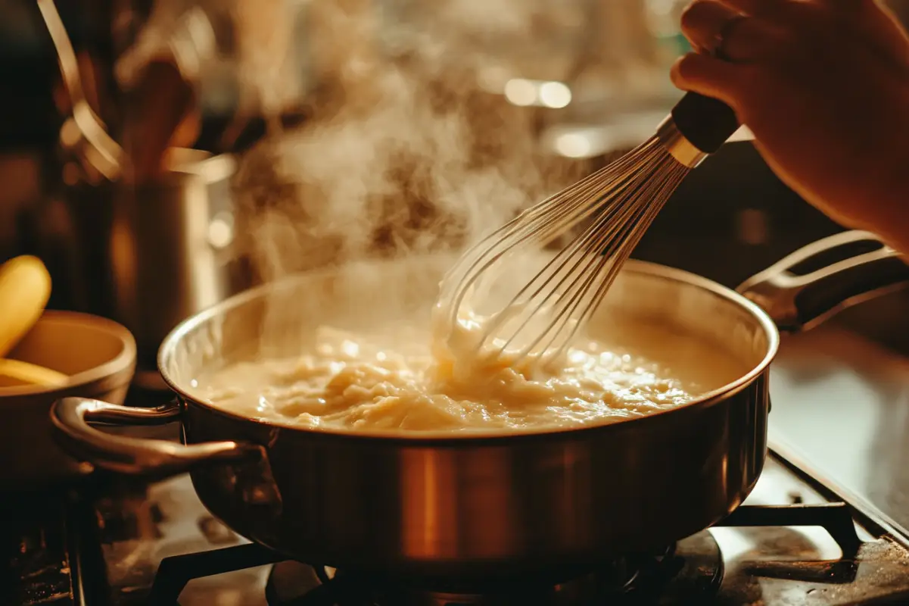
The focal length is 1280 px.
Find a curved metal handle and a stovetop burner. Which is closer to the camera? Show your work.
Curved metal handle: pixel (136, 448), depth ≈ 49.0 cm
Stovetop burner: pixel (596, 586), depth ≈ 57.5 cm
Comparison: 49.0 < 57.5
Closer: curved metal handle
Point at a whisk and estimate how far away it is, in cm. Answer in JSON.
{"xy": [593, 245], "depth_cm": 64.4}
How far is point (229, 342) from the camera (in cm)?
71.1
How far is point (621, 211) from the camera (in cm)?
62.9
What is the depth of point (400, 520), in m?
0.504
